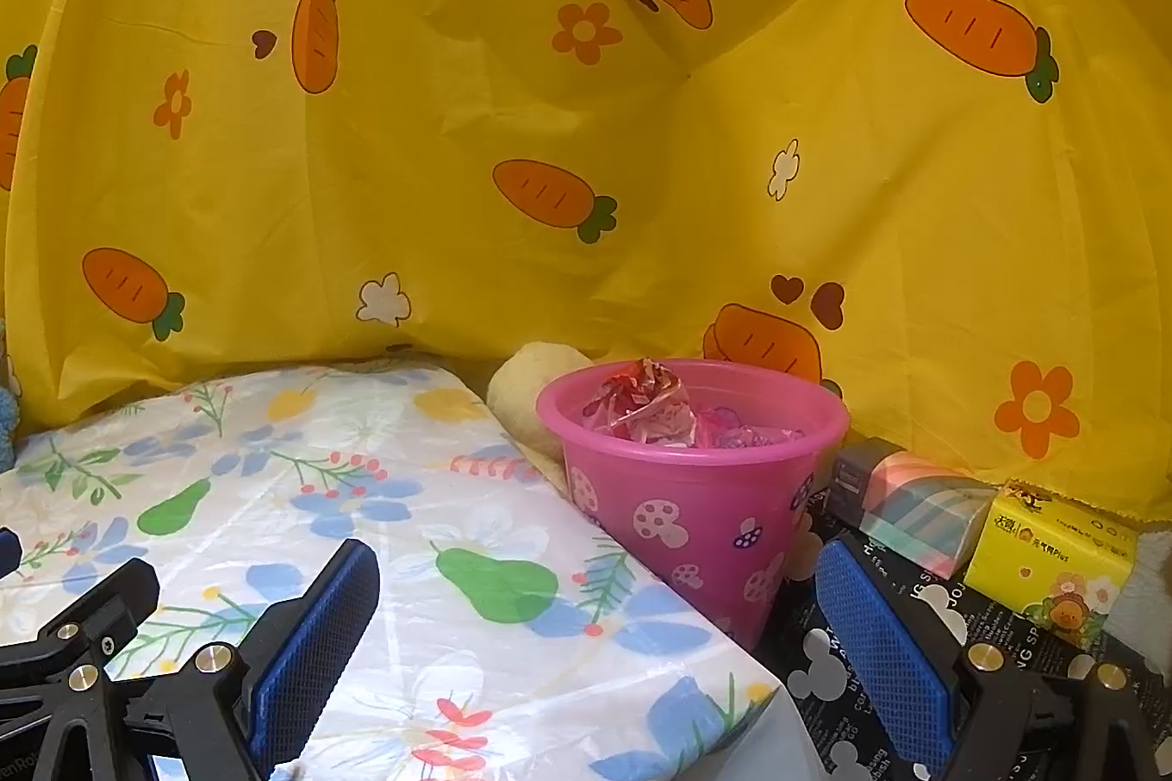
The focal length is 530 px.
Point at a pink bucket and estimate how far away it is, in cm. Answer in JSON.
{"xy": [703, 518], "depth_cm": 33.0}
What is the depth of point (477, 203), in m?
0.624
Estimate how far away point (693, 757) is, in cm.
20.2
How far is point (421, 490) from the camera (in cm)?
40.1
